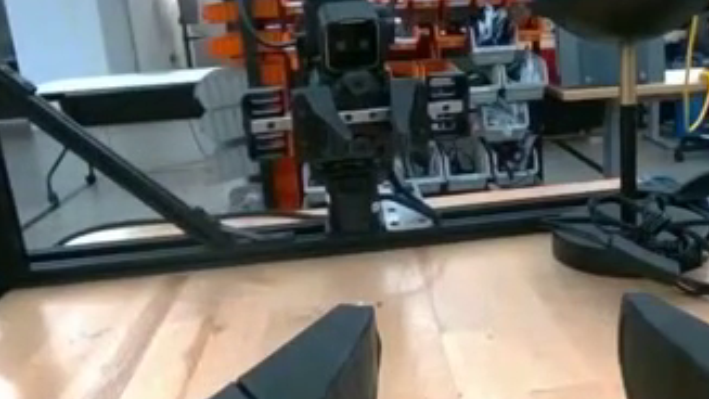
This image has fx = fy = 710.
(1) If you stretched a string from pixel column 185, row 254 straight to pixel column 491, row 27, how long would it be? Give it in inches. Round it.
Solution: around 67 inches
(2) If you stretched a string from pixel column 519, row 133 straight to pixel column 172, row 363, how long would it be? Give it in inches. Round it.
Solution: around 74 inches
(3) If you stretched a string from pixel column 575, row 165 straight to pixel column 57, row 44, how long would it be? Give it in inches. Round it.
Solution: around 147 inches
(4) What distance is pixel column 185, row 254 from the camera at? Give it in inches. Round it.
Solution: around 30 inches
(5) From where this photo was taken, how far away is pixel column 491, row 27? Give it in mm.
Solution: around 2209 millimeters
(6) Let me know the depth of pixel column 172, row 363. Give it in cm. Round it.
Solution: around 55 centimeters
